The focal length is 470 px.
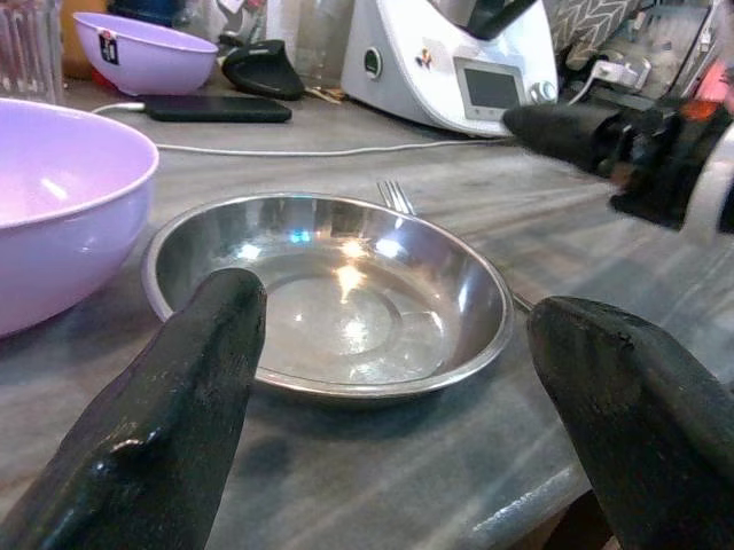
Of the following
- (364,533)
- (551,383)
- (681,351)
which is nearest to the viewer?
(681,351)

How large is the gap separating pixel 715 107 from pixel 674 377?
0.187 metres

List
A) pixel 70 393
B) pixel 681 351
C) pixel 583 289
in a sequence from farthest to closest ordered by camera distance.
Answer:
1. pixel 583 289
2. pixel 70 393
3. pixel 681 351

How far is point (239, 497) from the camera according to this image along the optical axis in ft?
0.445

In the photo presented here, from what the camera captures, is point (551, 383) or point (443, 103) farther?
point (443, 103)

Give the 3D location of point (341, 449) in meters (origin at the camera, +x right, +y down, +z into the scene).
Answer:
(-0.010, 0.060, 0.157)

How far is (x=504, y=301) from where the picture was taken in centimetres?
20.6

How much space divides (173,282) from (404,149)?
0.382 m

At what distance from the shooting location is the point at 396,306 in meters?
0.233

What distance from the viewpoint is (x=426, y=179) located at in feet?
1.431

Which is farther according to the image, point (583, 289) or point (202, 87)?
point (202, 87)

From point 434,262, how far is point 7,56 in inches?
11.86

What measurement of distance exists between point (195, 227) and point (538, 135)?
17.4 centimetres

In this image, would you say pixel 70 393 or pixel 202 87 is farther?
pixel 202 87

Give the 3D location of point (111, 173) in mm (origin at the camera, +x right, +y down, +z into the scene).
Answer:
(-117, -45, 208)

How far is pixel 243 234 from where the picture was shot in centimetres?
23.3

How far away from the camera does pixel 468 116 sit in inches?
22.98

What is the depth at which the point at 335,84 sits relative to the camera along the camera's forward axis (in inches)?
28.86

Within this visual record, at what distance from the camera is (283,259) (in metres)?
0.240

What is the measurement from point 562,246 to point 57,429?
329 mm

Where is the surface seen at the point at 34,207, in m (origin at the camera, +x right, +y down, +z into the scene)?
(-0.150, -0.030, 0.206)

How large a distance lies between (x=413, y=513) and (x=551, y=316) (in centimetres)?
8.4

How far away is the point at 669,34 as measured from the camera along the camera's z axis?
76.4 centimetres
